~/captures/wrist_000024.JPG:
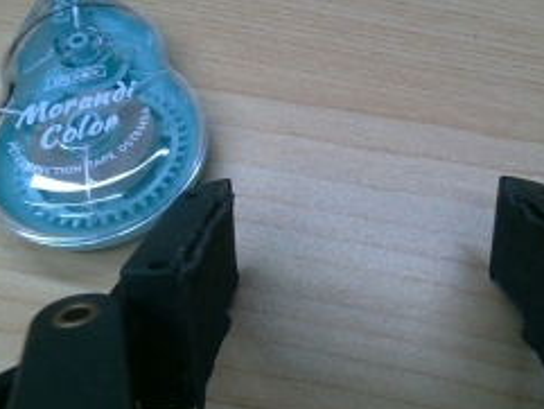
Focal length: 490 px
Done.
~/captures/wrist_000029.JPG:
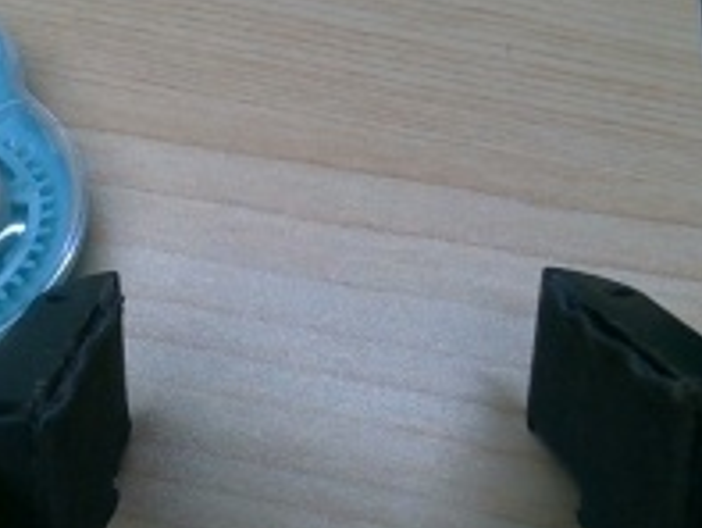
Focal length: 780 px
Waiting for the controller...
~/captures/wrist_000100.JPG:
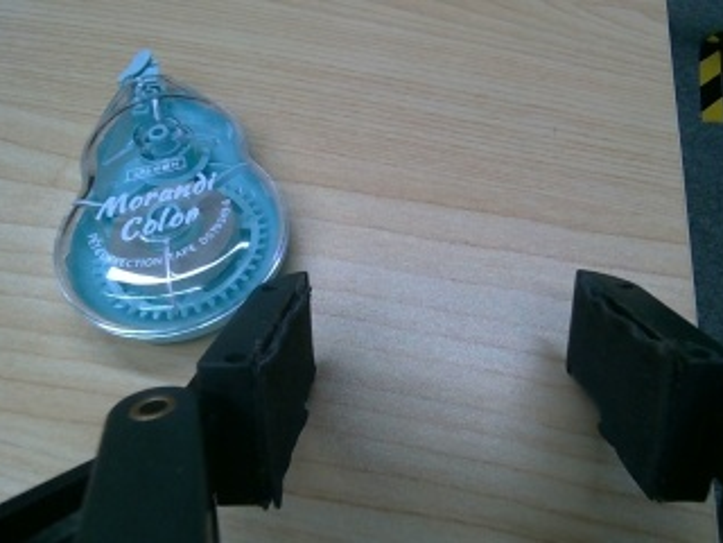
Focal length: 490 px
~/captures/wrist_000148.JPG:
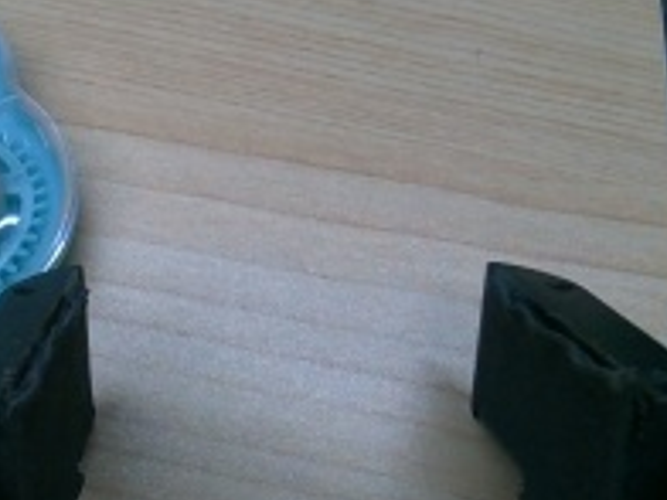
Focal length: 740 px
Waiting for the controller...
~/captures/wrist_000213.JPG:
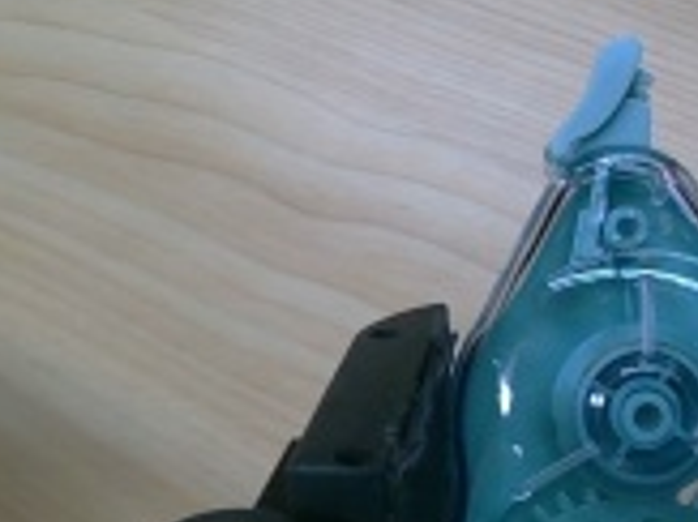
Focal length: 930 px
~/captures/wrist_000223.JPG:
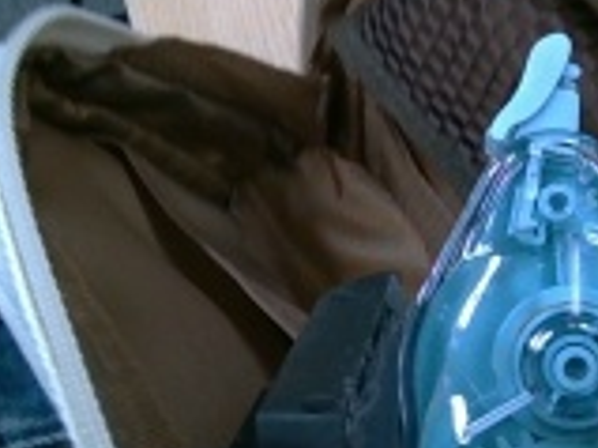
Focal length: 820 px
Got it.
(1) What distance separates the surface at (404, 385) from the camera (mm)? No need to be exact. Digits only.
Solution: 85
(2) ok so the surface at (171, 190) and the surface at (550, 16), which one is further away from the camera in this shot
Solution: surface at (171, 190)
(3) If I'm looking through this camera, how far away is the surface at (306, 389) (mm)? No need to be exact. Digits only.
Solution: 74
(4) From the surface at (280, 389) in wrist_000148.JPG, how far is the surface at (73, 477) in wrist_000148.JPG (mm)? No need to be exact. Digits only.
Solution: 36
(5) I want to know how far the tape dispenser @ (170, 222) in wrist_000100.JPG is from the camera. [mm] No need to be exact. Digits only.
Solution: 113
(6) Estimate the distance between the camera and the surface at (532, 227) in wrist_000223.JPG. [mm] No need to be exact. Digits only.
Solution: 81
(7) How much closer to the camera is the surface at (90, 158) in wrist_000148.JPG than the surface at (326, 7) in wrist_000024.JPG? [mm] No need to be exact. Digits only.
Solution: 21
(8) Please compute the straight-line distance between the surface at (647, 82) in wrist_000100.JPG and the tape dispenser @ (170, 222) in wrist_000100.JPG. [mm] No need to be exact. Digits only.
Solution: 149
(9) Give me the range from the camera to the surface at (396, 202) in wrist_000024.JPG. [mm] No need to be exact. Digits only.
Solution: 116
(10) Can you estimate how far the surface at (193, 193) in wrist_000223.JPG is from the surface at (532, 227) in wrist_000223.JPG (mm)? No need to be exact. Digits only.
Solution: 104
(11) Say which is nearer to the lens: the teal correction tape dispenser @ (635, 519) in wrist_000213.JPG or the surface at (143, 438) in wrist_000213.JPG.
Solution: teal correction tape dispenser @ (635, 519) in wrist_000213.JPG
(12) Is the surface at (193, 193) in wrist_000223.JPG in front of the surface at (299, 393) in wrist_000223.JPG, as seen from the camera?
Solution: nope
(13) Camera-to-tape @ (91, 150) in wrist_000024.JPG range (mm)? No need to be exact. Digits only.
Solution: 112
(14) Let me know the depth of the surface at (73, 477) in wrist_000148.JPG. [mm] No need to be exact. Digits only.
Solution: 82
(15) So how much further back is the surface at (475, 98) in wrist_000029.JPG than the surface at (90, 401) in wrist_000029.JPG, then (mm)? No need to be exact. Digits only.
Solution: 70
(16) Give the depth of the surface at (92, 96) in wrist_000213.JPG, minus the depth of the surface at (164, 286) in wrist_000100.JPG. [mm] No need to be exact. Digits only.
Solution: 157
